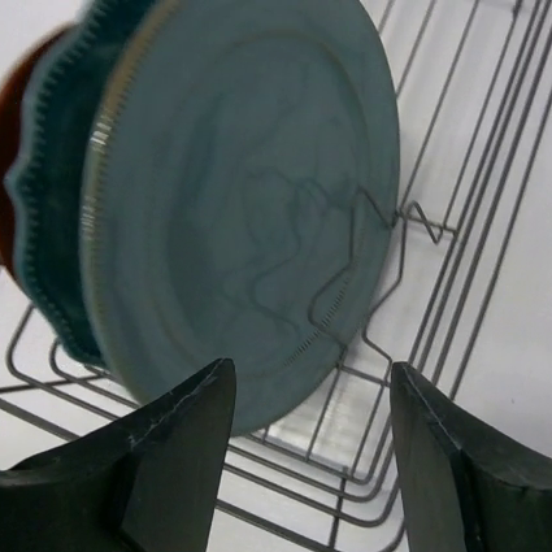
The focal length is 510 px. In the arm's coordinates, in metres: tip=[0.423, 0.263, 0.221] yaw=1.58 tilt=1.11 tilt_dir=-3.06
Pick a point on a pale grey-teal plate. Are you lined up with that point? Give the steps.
Pale grey-teal plate: pixel (247, 122)
Going straight down, the gripper lands at: (366, 405)
Error right in the image ≈ -0.035 m
Error up in the image ≈ 0.108 m
Image right, in the arm's axes = (cos(yaw), sin(yaw)) = (cos(1.58), sin(1.58)) = (-0.009, 1.000)
Image up, in the arm's axes = (-sin(yaw), cos(yaw)) = (-1.000, -0.009)
Move = error right × image right + error up × image up = -0.035 × (-0.009, 1.000) + 0.108 × (-1.000, -0.009) = (-0.108, -0.036) m
Goal = tip + move = (0.423, 0.263) + (-0.108, -0.036) = (0.315, 0.227) m
Length of the move = √((-0.108)² + (-0.036)²) = 0.114 m
Lined up (within 0.02 m)? 0.114 ≥ 0.02, so no
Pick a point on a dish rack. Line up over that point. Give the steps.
Dish rack: pixel (311, 479)
Going straight down, the gripper lands at: (366, 405)
Error right in the image ≈ -0.037 m
Error up in the image ≈ -0.048 m
Image right, in the arm's axes = (cos(yaw), sin(yaw)) = (cos(1.58), sin(1.58)) = (-0.009, 1.000)
Image up, in the arm's axes = (-sin(yaw), cos(yaw)) = (-1.000, -0.009)
Move = error right × image right + error up × image up = -0.037 × (-0.009, 1.000) + (-0.048) × (-1.000, -0.009) = (0.048, -0.037) m
Goal = tip + move = (0.423, 0.263) + (0.048, -0.037) = (0.471, 0.226) m
Length of the move = √(0.048² + (-0.037)²) = 0.061 m
Lined up before the move (within 0.02 m)? 0.061 ≥ 0.02, so no
